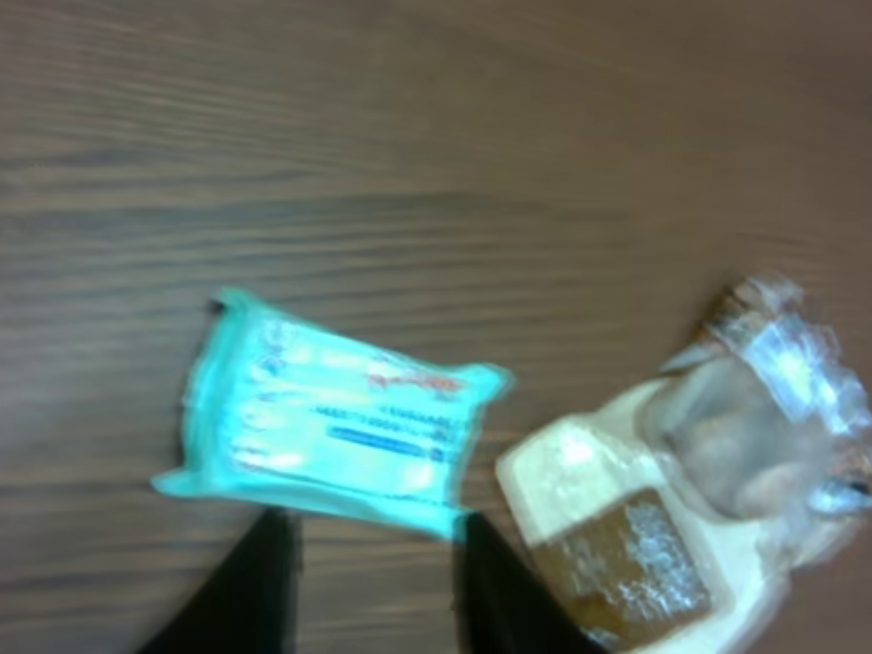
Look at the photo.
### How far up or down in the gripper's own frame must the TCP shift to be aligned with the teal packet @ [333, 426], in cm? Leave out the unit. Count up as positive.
-6.9

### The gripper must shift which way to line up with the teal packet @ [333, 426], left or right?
left

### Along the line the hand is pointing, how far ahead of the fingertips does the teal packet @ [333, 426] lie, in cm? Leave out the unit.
13.3

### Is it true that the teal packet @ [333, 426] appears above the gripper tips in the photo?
yes

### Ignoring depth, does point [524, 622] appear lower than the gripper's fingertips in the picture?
yes

